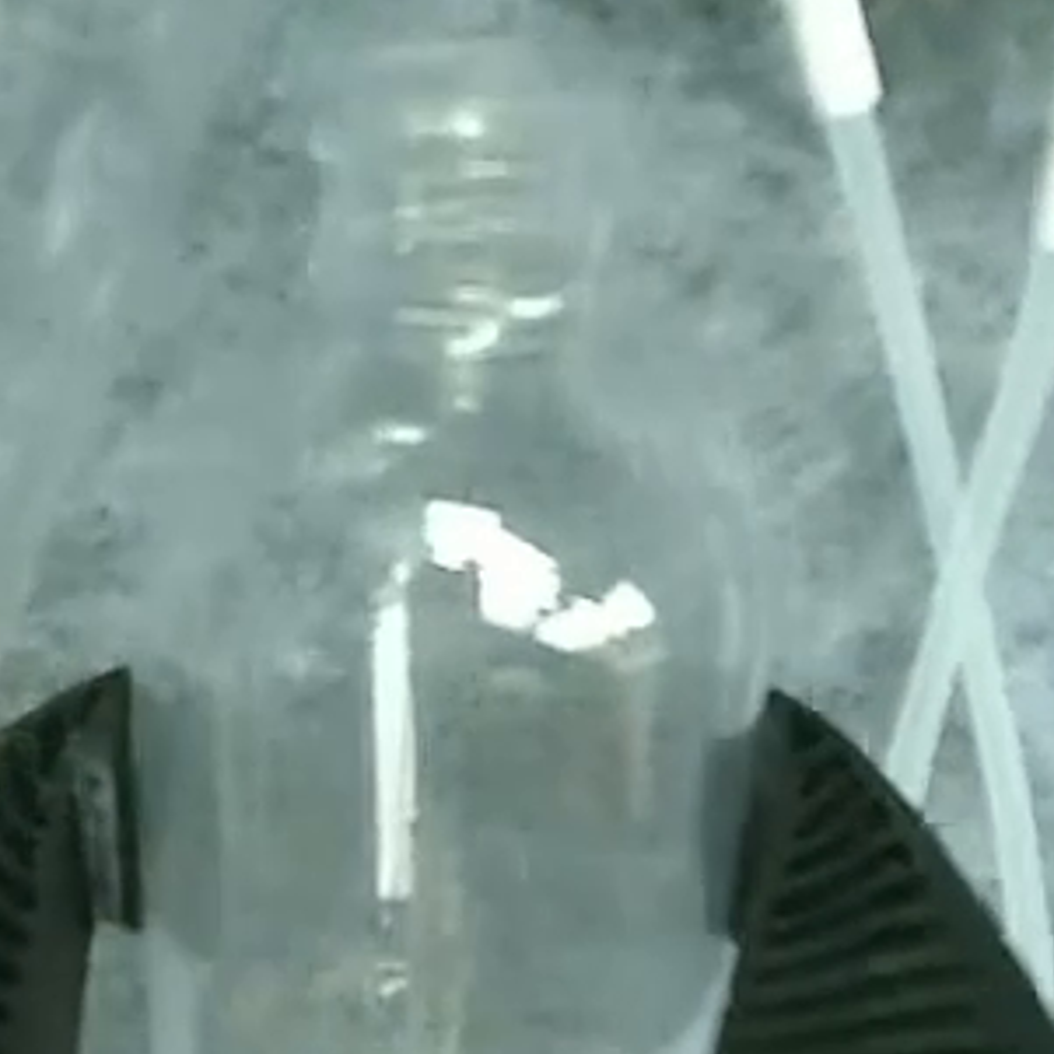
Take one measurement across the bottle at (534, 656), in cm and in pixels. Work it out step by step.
Actual span ~ 4.6 cm
Opposite edges: (169, 656), (758, 656)
Span in the image = 758 - 169 = 589 px
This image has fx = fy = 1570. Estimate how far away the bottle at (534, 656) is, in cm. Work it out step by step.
Depth = focal length * actual span / span in the image = 1570 * 4.6 / 589 = 12.3 cm
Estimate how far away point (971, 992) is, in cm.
9.0
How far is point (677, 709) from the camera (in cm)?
12.0
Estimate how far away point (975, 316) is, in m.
0.115
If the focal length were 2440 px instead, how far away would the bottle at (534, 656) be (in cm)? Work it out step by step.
Depth = focal length * actual span / span in the image = 2440 * 4.6 / 589 = 19.1 cm
